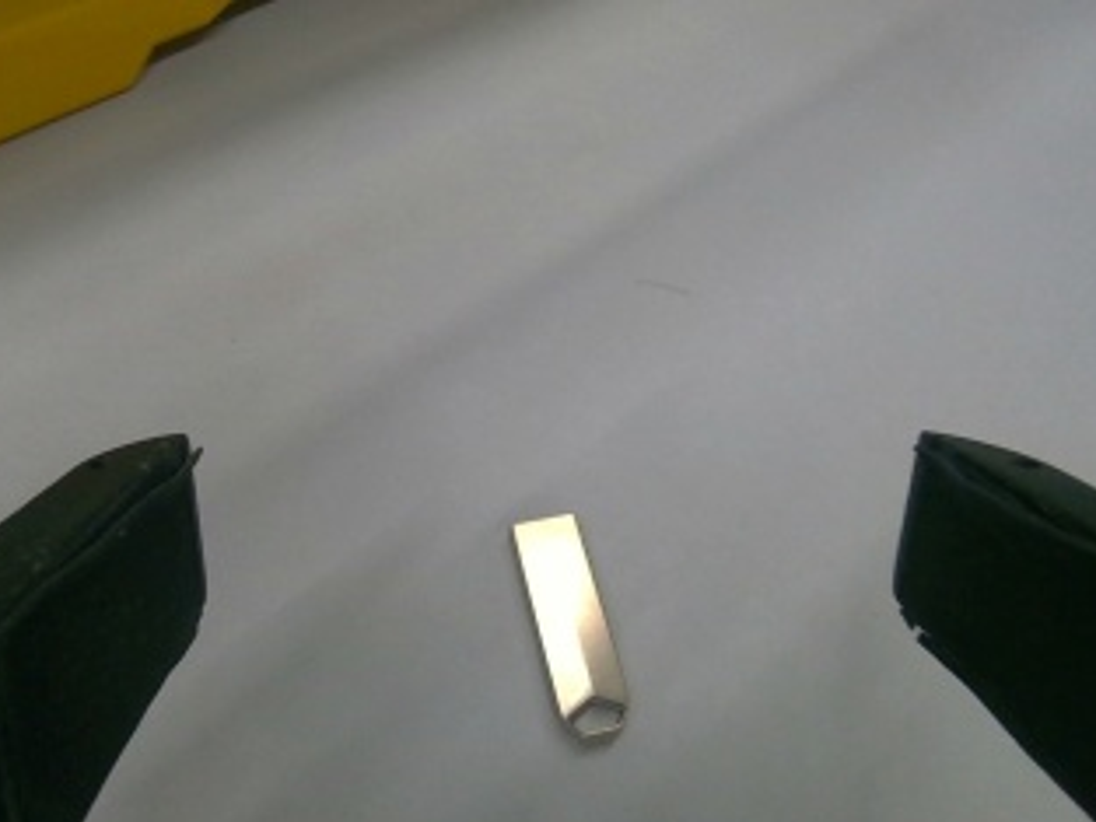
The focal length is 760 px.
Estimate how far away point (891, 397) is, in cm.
16.0
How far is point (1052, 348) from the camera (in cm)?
16.8
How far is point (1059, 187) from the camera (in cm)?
19.4
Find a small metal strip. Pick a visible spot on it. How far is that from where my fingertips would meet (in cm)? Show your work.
Where the fingertips would meet: at (534, 470), depth ≈ 11.4 cm
Small metal strip: at (569, 624), depth ≈ 13.1 cm
Ahead = object depth - fingertip depth = 13.1 - 11.4 = 1.7 cm
Right of the fingertips ≈ 0.8 cm
Down from the fingertips ≈ 2.8 cm
Total distance = √(ahead² + right² + down²) = √(1.7² + 0.8² + 2.8²) = 3.4 cm
